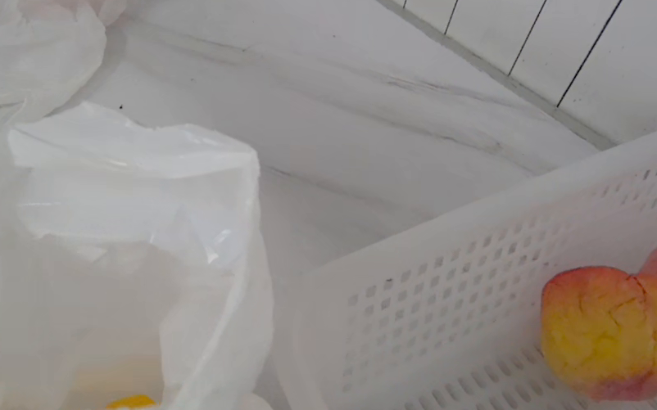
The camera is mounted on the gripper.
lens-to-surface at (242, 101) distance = 481 millimeters
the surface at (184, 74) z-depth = 490 millimeters
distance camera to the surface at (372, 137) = 479 millimeters
